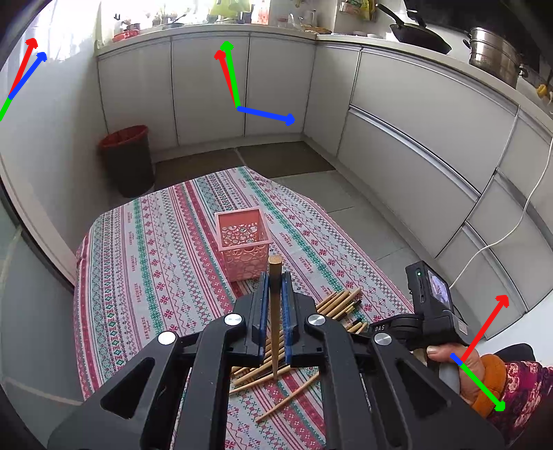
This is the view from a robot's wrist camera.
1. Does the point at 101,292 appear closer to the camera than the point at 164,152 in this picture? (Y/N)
Y
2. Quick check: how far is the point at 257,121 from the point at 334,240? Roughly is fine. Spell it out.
One hundred two centimetres
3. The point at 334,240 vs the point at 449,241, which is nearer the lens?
The point at 334,240
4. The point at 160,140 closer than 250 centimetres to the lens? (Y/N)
Y
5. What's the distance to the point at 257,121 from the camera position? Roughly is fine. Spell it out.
One hundred eighteen centimetres
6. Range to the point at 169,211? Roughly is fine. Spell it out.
Forty-six centimetres
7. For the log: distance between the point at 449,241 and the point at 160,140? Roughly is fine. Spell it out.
One hundred forty-six centimetres
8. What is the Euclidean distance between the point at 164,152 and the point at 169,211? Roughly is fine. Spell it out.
Eighty-four centimetres
